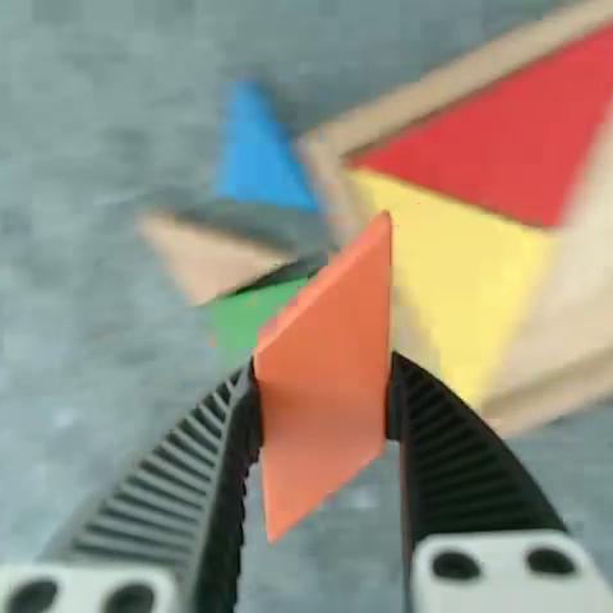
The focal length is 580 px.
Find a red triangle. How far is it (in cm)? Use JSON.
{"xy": [529, 134], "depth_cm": 16.6}
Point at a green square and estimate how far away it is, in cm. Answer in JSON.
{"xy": [244, 321], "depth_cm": 18.2}
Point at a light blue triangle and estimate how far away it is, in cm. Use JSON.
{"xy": [257, 156], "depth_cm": 17.0}
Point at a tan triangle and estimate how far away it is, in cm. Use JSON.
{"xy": [202, 254], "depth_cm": 18.0}
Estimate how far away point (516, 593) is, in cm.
6.9
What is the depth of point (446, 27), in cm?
16.9
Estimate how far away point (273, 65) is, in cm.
17.0
